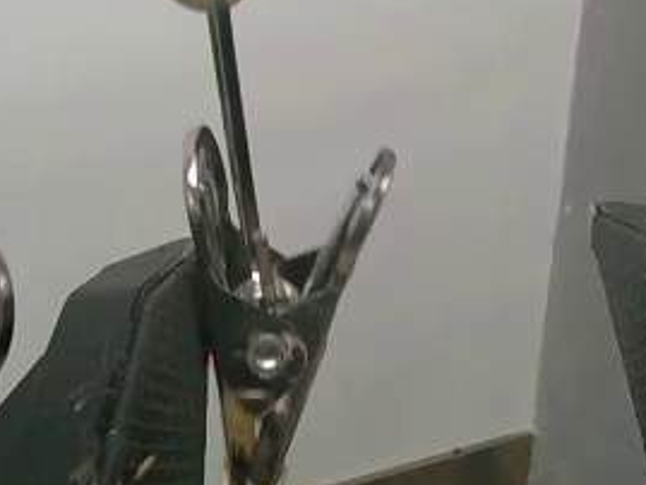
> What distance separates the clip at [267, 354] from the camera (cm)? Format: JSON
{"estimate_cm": 10.5}
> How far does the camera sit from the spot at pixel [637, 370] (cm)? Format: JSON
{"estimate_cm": 9.7}
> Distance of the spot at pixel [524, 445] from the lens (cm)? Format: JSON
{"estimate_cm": 96.0}
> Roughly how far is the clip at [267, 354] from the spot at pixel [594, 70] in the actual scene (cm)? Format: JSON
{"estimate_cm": 69.2}
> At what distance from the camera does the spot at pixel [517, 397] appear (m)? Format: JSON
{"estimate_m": 0.932}
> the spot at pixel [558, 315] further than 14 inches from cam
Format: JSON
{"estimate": true}
